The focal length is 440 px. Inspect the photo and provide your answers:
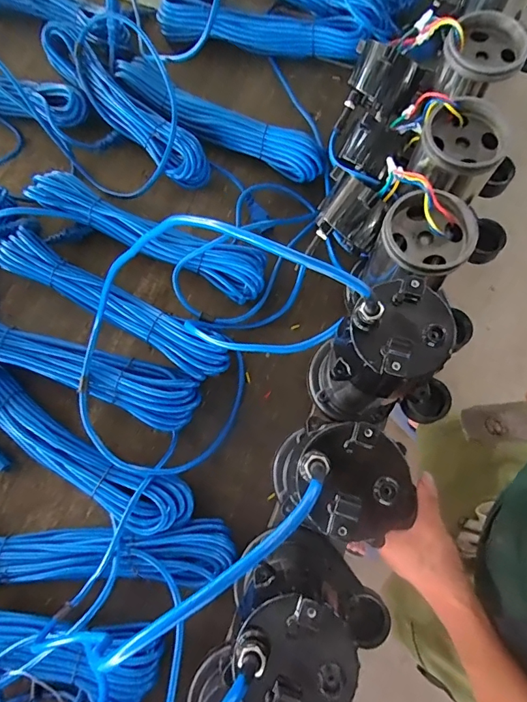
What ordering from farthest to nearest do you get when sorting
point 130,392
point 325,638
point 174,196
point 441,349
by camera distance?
1. point 174,196
2. point 130,392
3. point 441,349
4. point 325,638

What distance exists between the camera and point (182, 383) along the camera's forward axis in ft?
1.788

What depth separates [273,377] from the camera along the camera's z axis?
0.585 meters

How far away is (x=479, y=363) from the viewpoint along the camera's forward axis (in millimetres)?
1381

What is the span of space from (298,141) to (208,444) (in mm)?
446

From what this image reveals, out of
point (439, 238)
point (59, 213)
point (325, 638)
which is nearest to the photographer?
point (325, 638)

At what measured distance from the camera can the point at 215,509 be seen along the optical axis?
21.87 inches

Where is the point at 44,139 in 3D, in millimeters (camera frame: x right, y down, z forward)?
(-359, -346, 714)

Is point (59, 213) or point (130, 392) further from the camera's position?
point (59, 213)

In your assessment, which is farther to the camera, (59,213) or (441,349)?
(59,213)

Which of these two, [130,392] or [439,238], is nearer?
[439,238]

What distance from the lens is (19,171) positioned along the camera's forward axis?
711 millimetres

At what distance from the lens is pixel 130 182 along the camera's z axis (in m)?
0.692

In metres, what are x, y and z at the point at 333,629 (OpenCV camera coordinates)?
(0.048, 0.191, 0.298)

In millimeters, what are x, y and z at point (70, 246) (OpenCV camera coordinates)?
(-286, -155, 644)

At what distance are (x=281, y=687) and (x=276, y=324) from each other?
1.371 ft

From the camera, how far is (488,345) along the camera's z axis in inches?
56.48

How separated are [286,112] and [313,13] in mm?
198

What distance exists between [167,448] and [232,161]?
1.479ft

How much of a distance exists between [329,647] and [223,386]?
34.8 centimetres

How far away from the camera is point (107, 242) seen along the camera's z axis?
0.639m

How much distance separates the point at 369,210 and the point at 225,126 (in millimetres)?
296

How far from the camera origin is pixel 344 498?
12.40 inches
